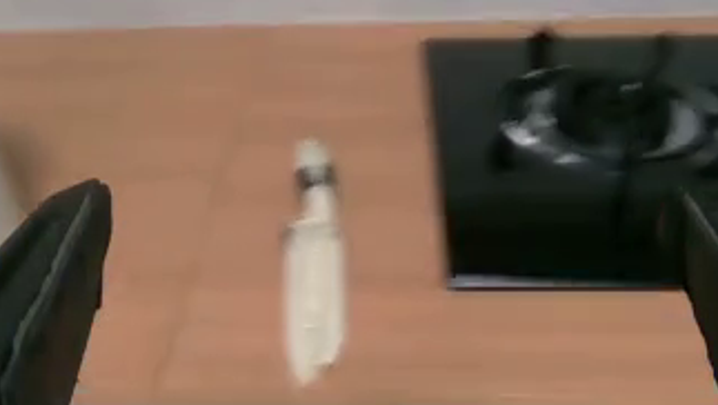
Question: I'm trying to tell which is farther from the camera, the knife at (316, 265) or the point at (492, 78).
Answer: the point at (492, 78)

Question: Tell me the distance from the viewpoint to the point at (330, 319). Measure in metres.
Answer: 0.497 m

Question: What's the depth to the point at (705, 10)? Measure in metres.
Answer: 0.881 m

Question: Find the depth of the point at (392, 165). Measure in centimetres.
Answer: 64.4 cm

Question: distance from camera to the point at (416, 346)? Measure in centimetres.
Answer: 49.1 cm

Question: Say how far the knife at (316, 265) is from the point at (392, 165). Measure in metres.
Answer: 0.150 m

